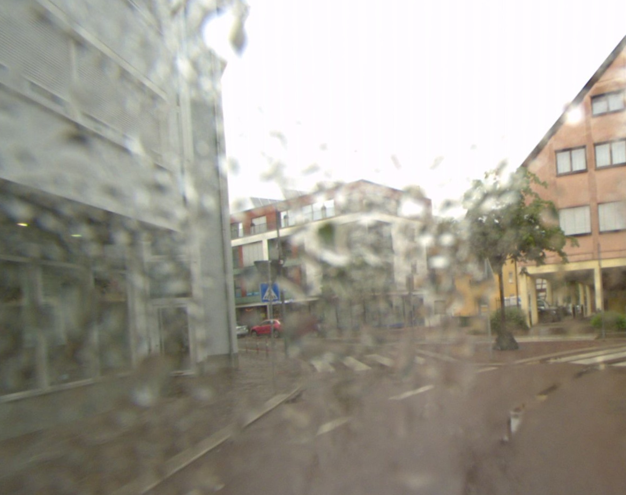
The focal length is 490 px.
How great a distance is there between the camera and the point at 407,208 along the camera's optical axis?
46.8 m

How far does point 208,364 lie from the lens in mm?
17381

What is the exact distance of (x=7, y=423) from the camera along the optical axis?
7599 mm

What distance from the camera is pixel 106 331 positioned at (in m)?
10.8

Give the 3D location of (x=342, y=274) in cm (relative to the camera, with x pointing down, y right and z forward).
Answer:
(215, 260, 3863)

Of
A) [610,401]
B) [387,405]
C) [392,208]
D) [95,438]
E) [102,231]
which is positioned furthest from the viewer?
[392,208]

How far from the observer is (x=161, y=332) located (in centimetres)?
1478

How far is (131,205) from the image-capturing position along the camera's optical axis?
9.34m

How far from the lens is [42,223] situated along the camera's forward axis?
829 cm

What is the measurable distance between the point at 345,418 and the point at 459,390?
2.58 m

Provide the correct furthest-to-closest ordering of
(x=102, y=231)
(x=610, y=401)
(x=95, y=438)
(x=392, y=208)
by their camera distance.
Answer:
(x=392, y=208) → (x=102, y=231) → (x=95, y=438) → (x=610, y=401)

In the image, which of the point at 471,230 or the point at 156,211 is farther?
the point at 471,230

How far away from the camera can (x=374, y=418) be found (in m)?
7.60

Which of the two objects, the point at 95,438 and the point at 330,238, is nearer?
the point at 95,438

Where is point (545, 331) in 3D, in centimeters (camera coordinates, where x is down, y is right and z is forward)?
(412, 1178, 2256)

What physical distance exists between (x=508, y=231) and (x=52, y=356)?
1238cm

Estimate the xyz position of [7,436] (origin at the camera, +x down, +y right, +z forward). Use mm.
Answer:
(2688, -4134, 7565)

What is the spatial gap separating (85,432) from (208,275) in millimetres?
9688

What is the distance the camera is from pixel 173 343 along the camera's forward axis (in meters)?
17.9

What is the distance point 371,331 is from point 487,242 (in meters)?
22.8

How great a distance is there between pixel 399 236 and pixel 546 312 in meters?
17.2

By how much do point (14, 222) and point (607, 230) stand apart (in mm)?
24399

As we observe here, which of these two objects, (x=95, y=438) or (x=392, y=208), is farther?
(x=392, y=208)
